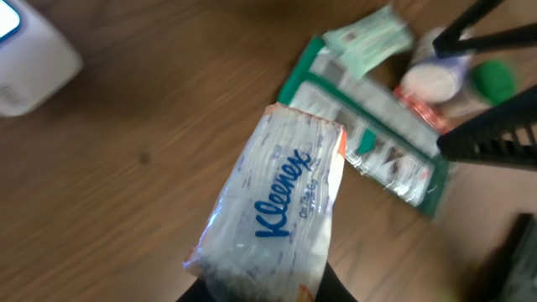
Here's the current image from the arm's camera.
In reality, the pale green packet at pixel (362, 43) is 7 cm wide.
